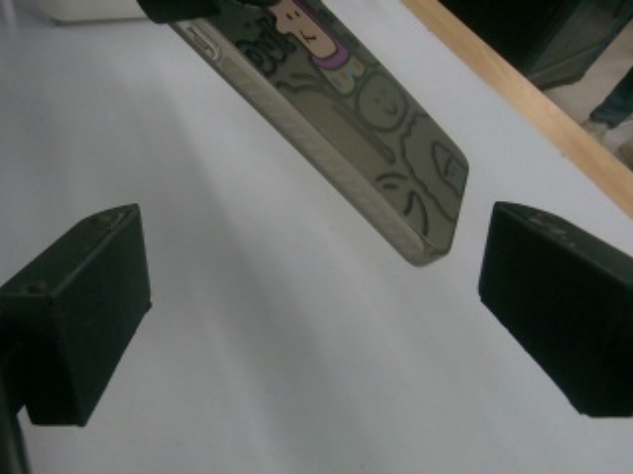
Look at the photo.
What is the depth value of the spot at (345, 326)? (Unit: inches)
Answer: It's about 10 inches away.
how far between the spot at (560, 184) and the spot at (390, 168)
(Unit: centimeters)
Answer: They're about 29 centimeters apart.
